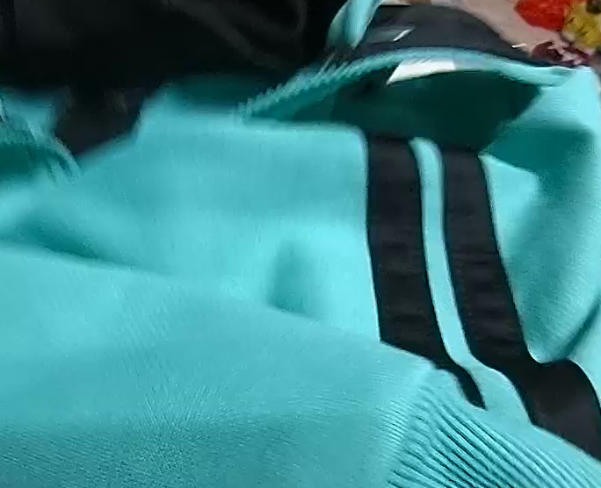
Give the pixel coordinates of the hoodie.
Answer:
(78, 363)

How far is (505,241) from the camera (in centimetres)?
15.1

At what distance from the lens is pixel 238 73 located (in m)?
0.25

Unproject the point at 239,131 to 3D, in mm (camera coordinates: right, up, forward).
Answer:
(-16, 32, 150)

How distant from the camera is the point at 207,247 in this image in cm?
15.0

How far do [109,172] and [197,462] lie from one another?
0.312 ft

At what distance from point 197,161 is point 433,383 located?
0.09 metres

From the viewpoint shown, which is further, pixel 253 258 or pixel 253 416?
pixel 253 258

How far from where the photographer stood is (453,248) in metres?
0.15

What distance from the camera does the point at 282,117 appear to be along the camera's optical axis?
0.526 feet

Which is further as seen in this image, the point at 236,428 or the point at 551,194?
the point at 551,194

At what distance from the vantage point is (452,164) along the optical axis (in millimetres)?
162

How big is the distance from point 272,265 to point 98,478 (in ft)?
0.25

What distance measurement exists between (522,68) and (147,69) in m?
0.17

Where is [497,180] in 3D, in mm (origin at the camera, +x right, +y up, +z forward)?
(61, 22, 160)

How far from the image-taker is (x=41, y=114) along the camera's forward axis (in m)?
0.25

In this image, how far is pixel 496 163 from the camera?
163 mm

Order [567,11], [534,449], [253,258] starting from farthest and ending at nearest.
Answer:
[567,11] > [253,258] > [534,449]
